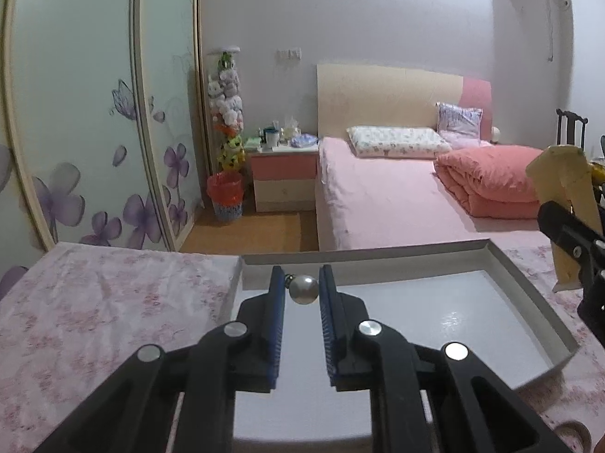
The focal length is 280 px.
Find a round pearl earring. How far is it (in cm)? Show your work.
Position in the image: (303, 289)
Endpoints: (302, 274), (302, 304)
Apparent size = 304 − 274 = 30 px
Real size ≈ 1.4 cm
Depth = focal length × real size ÷ apparent size = 280 × 1.4 ÷ 30 = 13.1 cm
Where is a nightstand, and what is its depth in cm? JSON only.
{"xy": [282, 181], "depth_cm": 190.5}
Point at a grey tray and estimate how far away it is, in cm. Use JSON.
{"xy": [530, 302], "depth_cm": 22.6}
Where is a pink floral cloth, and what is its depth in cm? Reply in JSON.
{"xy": [72, 319], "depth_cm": 23.2}
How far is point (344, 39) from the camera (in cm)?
179.6
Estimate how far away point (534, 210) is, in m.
0.961
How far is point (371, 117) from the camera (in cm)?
197.1
